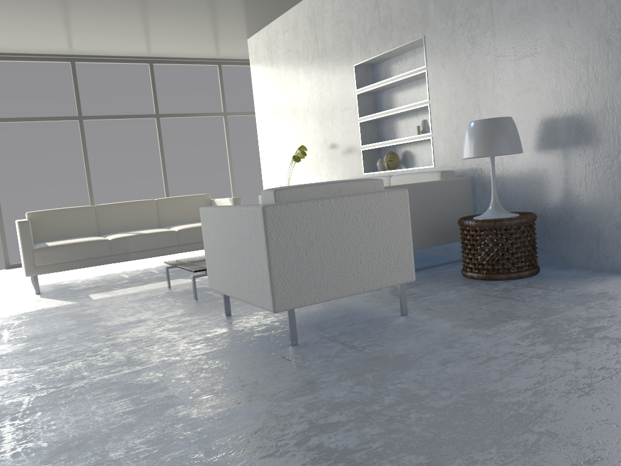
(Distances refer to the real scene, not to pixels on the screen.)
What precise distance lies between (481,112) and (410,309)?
5.65 ft

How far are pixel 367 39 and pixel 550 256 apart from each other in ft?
8.00

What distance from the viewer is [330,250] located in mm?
2288

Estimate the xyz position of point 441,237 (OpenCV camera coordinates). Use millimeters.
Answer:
(894, 31, 3663)

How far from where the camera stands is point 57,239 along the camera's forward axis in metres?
4.85

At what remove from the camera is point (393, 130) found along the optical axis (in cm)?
482

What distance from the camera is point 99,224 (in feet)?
16.5

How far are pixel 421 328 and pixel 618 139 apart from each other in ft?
5.27

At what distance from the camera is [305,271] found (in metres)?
2.23

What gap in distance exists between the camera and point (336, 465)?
127 cm

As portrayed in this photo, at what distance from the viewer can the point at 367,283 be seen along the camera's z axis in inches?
94.0

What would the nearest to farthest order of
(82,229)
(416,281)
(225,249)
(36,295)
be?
1. (225,249)
2. (416,281)
3. (36,295)
4. (82,229)

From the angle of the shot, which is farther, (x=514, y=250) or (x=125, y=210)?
(x=125, y=210)

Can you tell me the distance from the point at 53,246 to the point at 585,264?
3848 mm

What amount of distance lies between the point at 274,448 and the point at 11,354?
177cm

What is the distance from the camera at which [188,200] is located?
5.44 m

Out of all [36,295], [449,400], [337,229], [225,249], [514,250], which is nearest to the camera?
[449,400]

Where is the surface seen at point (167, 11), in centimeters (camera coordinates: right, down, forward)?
(-144, -221, 539)

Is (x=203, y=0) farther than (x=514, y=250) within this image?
Yes

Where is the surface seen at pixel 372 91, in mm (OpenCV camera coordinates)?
(562, -1274, 4859)

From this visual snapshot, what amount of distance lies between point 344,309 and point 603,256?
1539mm

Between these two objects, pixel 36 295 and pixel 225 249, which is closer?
pixel 225 249

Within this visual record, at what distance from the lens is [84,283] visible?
15.2ft
